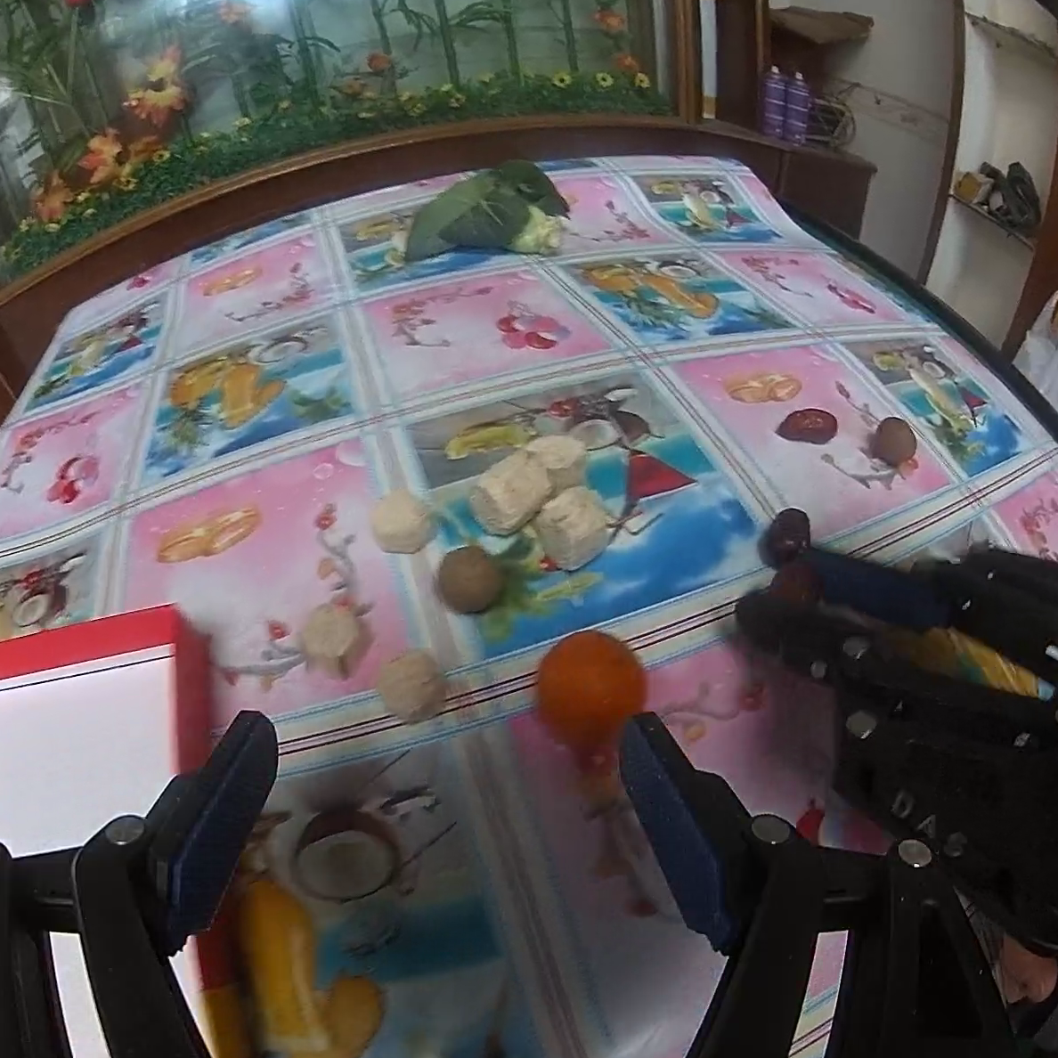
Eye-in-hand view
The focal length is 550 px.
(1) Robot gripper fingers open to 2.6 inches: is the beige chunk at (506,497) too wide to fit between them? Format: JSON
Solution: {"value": false}
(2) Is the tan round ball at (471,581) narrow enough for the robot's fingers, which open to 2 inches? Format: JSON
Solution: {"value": true}
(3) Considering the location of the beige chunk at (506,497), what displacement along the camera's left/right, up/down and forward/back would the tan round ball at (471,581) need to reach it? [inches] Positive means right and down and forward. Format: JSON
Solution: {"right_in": 0.5, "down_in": -1.2, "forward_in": 0.6}
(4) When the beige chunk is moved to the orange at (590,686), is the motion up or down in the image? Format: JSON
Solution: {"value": "down"}
